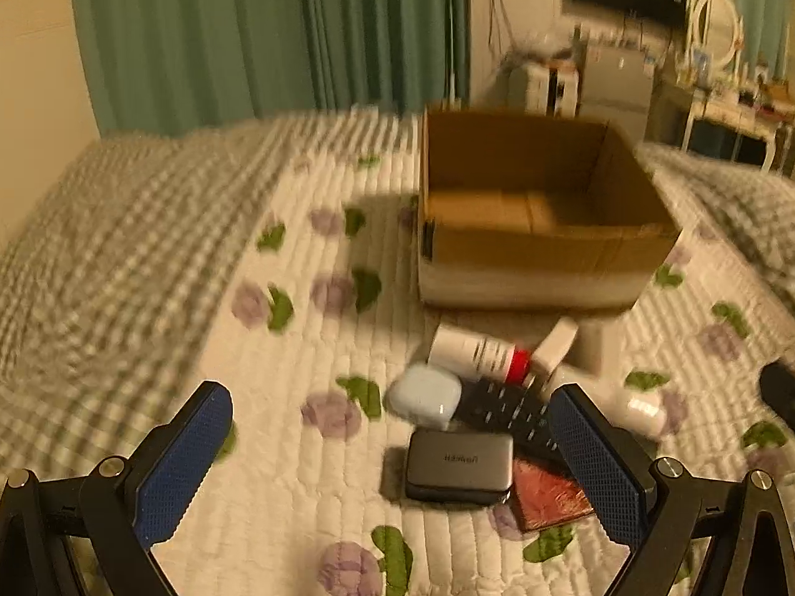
Q: The bed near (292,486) vs the pale-blue earbud case, which is nearer the lens?
A: The bed
Q: Is the pale-blue earbud case more than 110mm in width?
A: No
Q: Any idea how far the pale-blue earbud case near (424,395) is from the grey charger near (459,467)? (in mm) Roughly is fine.
A: 67mm
